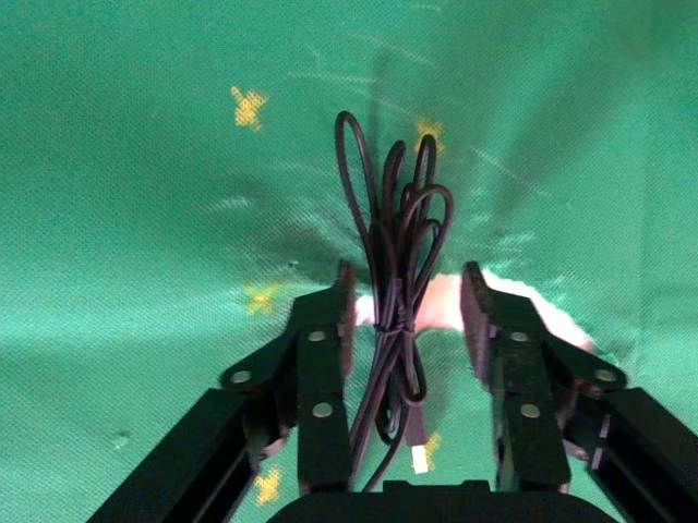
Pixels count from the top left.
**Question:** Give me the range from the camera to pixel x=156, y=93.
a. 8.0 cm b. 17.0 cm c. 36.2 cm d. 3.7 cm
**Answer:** b. 17.0 cm

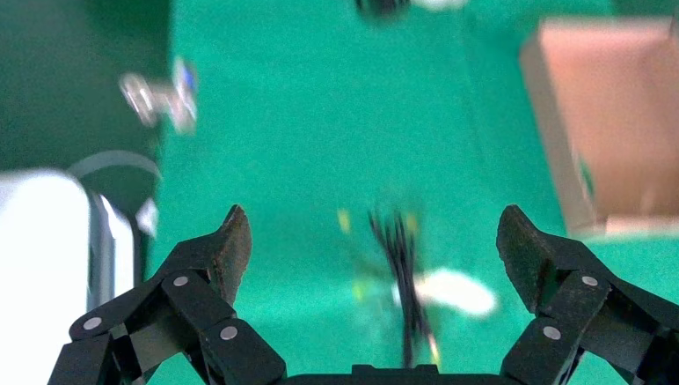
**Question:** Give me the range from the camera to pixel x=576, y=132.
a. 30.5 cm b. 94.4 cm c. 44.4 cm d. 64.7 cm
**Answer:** c. 44.4 cm

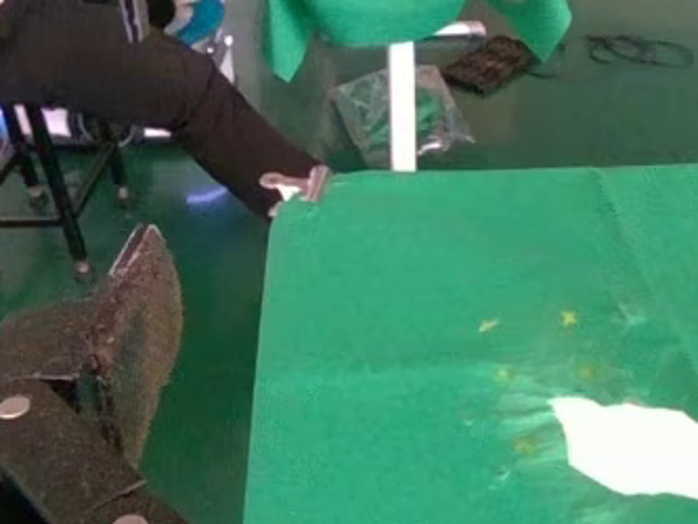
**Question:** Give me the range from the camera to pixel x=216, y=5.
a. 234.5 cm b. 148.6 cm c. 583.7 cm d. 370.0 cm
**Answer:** a. 234.5 cm

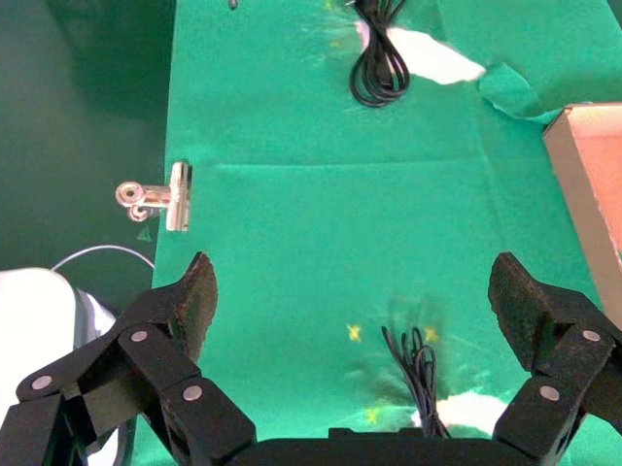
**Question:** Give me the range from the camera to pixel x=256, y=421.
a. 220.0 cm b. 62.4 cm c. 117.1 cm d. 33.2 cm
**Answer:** d. 33.2 cm

